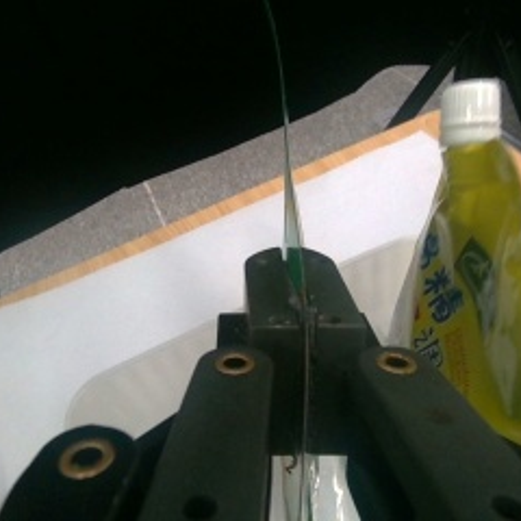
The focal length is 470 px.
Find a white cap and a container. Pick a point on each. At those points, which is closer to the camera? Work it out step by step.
White cap: pixel (472, 111), depth ≈ 16.0 cm
Container: pixel (131, 396), depth ≈ 27.6 cm
Depths: 16.0 < 27.6
Closer: white cap
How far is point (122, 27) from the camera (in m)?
1.027
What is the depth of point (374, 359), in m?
0.071
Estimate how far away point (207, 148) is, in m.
1.350
